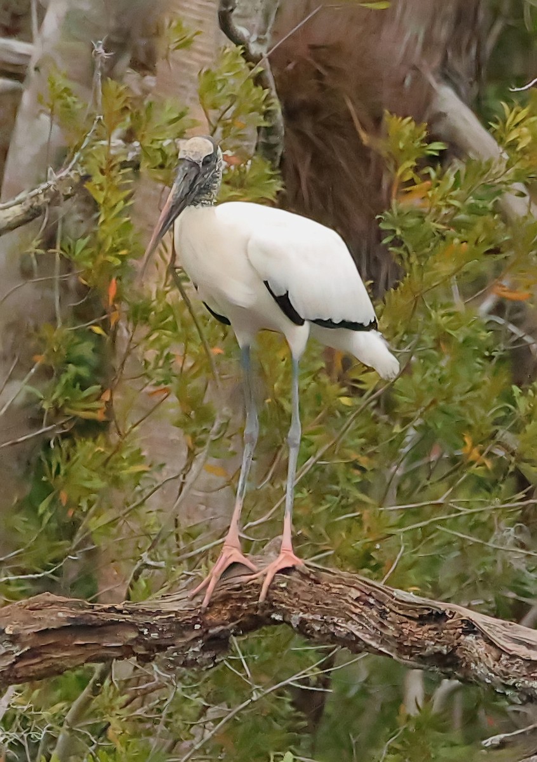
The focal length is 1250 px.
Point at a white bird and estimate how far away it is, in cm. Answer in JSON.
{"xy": [266, 297], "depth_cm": 229.4}
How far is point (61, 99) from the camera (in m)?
2.68
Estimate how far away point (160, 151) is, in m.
2.57
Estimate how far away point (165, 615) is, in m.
2.29
